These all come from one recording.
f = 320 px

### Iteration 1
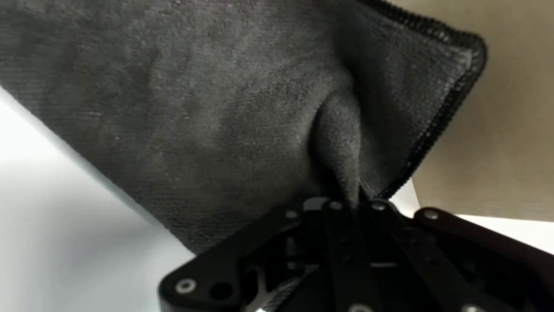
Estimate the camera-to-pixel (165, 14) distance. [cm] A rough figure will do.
17 cm

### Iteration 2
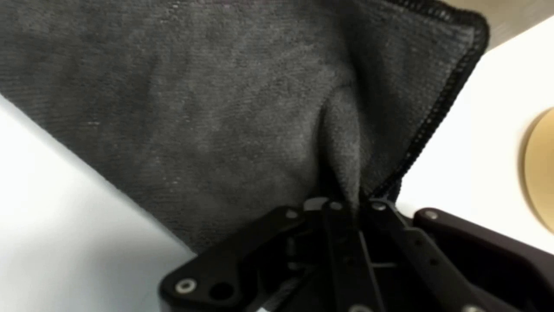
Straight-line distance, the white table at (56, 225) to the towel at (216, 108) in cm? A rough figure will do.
10 cm
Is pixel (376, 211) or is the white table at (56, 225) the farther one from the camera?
The white table at (56, 225)
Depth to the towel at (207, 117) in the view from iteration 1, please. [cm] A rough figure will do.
18 cm

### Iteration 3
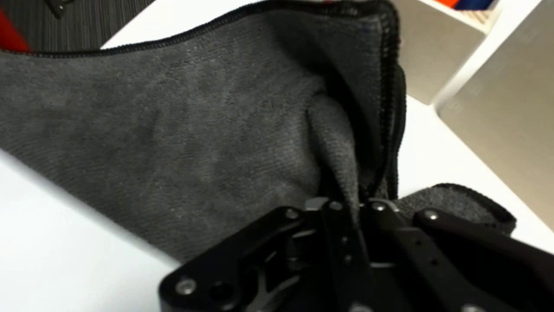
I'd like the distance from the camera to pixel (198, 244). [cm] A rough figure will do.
16 cm
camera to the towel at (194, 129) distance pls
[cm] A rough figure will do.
18 cm
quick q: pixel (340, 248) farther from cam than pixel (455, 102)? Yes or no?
No
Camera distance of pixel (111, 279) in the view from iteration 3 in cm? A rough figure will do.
15 cm
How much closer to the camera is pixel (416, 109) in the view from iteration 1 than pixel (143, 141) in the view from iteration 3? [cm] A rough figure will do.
4 cm
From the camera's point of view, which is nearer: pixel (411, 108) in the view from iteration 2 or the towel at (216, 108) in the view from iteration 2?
Pixel (411, 108) in the view from iteration 2
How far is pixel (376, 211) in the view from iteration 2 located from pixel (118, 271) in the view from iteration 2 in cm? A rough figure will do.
13 cm
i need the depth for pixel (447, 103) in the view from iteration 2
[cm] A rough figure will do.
13 cm
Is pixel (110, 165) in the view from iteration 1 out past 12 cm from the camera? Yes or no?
Yes
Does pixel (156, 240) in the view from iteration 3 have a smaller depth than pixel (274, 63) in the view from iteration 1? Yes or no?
Yes
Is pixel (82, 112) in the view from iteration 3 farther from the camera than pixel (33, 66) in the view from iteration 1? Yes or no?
Yes
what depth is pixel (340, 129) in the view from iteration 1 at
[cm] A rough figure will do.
16 cm
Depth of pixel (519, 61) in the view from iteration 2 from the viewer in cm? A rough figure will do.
21 cm
